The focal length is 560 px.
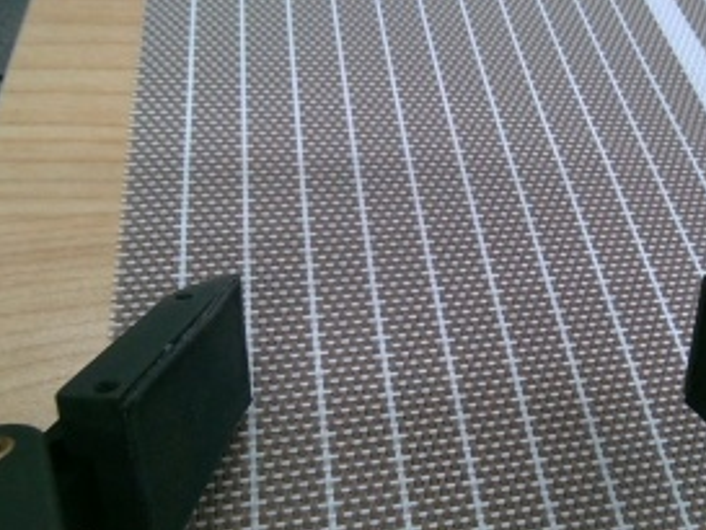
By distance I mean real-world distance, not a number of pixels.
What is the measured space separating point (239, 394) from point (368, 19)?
0.112 metres

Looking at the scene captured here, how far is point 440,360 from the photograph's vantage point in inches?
4.34

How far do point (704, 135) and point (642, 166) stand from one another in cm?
2.5

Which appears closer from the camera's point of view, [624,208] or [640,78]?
[624,208]

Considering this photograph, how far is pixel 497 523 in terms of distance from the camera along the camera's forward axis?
0.095 m

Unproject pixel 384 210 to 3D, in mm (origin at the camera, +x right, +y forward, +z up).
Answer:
(7, 128, 12)

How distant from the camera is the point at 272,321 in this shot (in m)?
0.114

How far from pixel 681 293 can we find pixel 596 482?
49mm

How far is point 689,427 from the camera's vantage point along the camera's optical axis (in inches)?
4.09

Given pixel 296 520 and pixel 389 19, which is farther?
pixel 389 19

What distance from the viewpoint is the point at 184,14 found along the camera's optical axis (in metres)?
0.158

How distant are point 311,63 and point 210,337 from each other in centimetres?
9.4

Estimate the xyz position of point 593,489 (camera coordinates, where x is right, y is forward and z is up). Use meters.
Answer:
(0.044, 0.098, -0.042)

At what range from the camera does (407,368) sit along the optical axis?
109 millimetres

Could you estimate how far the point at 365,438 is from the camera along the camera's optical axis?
102 millimetres

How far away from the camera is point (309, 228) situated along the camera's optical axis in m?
0.125

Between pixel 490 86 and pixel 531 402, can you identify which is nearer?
pixel 531 402

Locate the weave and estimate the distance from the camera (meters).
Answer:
[453,246], 0.124 meters
